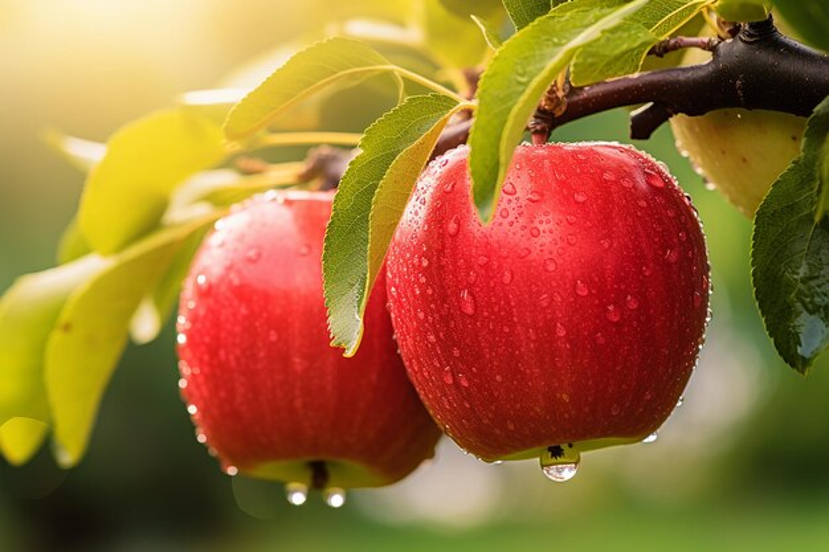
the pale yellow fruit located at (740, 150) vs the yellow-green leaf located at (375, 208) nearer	The yellow-green leaf
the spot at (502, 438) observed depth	43.3 centimetres
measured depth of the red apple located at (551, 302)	41.7 centimetres
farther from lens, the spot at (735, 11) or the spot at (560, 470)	The spot at (560, 470)
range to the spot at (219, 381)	50.9 centimetres
